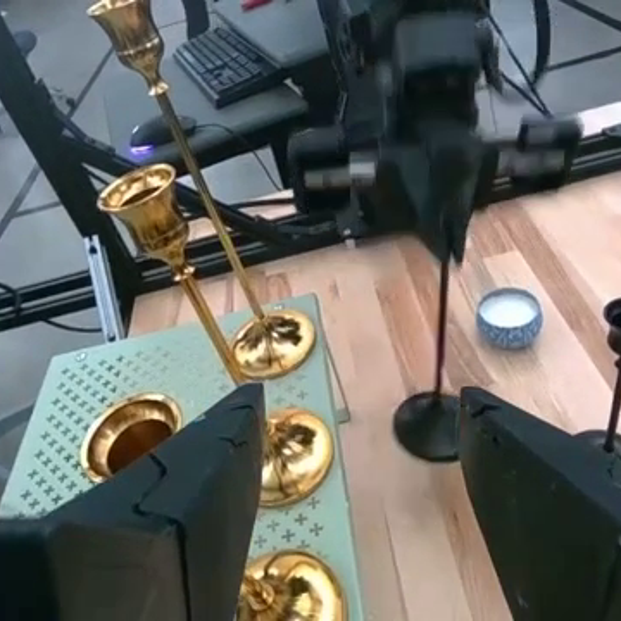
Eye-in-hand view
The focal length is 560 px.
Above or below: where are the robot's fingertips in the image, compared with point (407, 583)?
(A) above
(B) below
(A) above
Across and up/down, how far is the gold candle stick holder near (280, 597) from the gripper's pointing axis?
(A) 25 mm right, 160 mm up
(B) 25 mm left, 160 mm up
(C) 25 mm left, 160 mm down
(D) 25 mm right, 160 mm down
(C) 25 mm left, 160 mm down
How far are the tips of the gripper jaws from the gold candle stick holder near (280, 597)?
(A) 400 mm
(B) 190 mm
(B) 190 mm
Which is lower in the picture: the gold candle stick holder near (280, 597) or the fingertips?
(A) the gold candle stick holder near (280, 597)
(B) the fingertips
(A) the gold candle stick holder near (280, 597)
